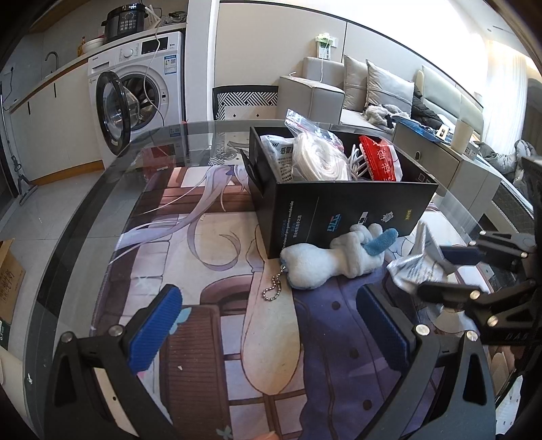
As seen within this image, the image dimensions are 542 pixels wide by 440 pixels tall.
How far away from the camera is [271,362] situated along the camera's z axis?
0.112 metres

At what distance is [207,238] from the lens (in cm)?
18.4

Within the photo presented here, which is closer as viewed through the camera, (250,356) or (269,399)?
(269,399)

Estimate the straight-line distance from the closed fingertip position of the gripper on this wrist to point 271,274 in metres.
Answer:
0.032

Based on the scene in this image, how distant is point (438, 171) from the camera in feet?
2.008

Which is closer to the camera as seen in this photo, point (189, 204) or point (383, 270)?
point (383, 270)

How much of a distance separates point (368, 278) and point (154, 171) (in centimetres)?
30.7

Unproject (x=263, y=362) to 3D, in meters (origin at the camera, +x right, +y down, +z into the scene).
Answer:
(-0.004, 0.087, 0.111)

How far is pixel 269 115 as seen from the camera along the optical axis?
5.195 feet

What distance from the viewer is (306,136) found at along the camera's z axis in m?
0.182

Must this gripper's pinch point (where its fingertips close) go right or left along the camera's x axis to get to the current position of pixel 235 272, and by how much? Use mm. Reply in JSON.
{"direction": "left", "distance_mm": 27}

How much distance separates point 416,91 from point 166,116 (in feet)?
7.046

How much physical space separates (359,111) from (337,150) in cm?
149.5

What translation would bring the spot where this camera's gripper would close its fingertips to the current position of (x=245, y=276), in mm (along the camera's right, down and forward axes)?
(-19, 6, 29)

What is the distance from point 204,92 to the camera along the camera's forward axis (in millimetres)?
949

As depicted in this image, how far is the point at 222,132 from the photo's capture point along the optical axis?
1.338ft

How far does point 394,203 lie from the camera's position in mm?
162

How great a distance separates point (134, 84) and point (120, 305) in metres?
1.217

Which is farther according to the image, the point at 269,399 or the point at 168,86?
the point at 168,86

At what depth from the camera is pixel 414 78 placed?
1328 millimetres

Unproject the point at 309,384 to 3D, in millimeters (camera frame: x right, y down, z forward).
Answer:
(25, 100, 101)

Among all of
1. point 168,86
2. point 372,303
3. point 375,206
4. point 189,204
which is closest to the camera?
point 372,303

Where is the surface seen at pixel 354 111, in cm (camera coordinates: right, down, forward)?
(63.1, -84.2, 129.1)

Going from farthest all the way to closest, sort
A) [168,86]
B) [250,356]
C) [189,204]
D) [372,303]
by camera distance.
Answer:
1. [168,86]
2. [189,204]
3. [250,356]
4. [372,303]

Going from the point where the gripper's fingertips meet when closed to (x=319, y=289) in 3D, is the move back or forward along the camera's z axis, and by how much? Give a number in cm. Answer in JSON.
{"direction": "forward", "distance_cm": 2.5}

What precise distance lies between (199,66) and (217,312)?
119.8cm

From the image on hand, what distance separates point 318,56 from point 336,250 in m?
1.739
